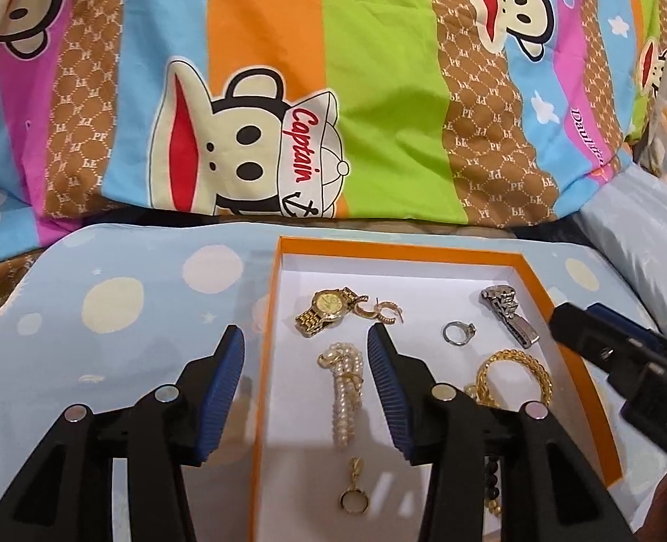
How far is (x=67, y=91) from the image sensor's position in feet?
0.834

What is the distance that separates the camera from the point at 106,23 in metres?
0.226

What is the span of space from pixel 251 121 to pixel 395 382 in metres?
0.286

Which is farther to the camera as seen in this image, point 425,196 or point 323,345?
point 425,196

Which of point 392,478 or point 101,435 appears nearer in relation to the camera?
point 101,435

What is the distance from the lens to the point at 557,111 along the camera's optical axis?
1.283ft

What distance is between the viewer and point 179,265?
0.230 m

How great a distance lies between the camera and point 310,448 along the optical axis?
14.9cm

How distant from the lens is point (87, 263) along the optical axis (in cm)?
21.6

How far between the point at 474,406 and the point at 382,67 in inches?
13.87

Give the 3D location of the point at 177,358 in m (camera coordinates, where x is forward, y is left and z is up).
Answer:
(0.175, 0.093, -0.055)

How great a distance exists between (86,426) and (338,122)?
1.110ft

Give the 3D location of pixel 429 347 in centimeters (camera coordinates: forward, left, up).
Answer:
(20.7, -6.4, -5.1)

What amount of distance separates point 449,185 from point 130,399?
1.265 feet

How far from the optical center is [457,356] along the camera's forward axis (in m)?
0.203

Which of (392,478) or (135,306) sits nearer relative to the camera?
(392,478)

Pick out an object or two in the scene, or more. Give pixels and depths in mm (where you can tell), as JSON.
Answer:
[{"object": "pearl bracelet", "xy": [346, 395]}, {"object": "small gold ring", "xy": [353, 501]}, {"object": "orange-rimmed box", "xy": [570, 357]}, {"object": "gold watch", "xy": [328, 310], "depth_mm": 204}, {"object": "blue spotted cushion", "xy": [135, 305], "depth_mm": 196}, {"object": "striped cartoon quilt", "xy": [373, 62], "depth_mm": 306}]

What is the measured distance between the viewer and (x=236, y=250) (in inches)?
9.84
